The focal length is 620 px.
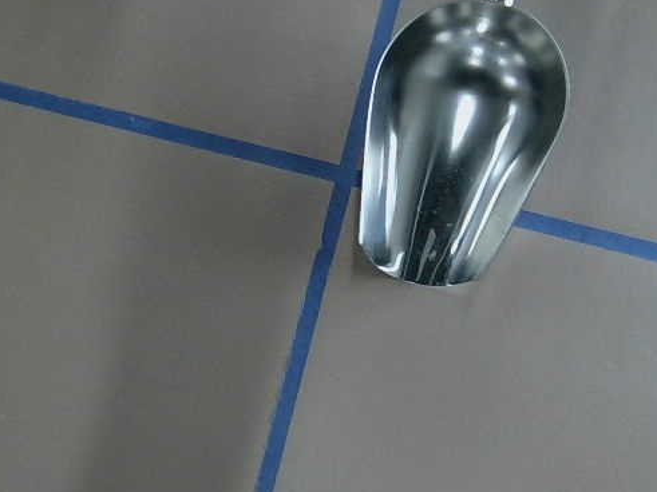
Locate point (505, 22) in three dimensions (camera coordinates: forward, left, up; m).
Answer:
(0.303, -0.087, 0.110)

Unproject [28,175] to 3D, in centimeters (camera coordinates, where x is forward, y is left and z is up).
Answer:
(35.3, 17.1, 4.0)

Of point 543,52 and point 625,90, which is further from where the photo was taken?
point 625,90

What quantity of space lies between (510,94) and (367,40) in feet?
0.298

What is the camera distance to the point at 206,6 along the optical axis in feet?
1.167

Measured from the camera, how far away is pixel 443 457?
0.338m

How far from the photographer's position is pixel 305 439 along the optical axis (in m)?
0.341

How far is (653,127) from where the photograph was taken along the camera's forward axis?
344 millimetres

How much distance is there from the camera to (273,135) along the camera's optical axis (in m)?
0.351

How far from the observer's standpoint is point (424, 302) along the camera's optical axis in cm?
34.3

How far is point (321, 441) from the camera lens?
340 mm

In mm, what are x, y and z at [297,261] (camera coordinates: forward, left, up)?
(346, 17, -9)

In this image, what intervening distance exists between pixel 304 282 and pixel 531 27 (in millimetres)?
176

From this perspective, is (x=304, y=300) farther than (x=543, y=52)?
Yes

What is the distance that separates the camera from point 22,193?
35.3 cm

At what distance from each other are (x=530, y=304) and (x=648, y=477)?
112 mm

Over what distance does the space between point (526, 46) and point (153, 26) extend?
0.207m

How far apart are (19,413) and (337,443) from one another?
0.584 ft

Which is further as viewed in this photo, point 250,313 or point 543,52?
point 250,313

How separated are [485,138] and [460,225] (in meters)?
0.046

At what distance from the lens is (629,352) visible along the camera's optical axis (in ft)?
1.110
